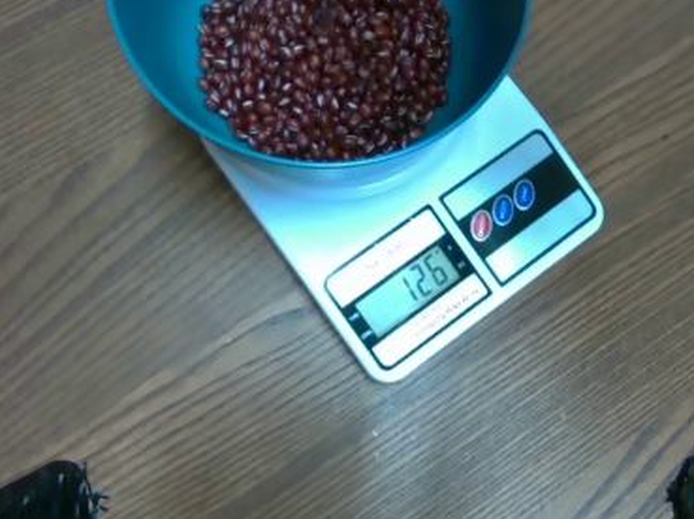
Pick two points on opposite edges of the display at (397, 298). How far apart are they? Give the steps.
Real span ≈ 5.2 cm
Edges: (367, 320), (451, 260)
Span in pixels = √((451 - 367)² + (320 - 260)²) = 103 px
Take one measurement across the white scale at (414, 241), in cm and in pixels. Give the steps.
Real span ≈ 14.9 cm
Edges: (293, 267), (527, 102)
Span in pixels = √((527 - 293)² + (267 - 102)²) = 286 px
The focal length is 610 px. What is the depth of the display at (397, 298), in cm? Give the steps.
Depth = focal length · real span / span in pixels = 610 · 5.2 / 103 = 30.8 cm
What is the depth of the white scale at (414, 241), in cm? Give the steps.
Depth = focal length · real span / span in pixels = 610 · 14.9 / 286 = 31.8 cm
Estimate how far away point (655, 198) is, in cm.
34.2
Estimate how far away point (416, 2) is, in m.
0.30
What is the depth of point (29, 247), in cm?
31.0
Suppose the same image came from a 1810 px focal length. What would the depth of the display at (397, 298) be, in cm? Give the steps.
Depth = focal length · real span / span in pixels = 1810 · 5.2 / 103 = 91.4 cm
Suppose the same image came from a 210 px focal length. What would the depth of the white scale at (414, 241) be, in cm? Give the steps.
Depth = focal length · real span / span in pixels = 210 · 14.9 / 286 = 10.9 cm
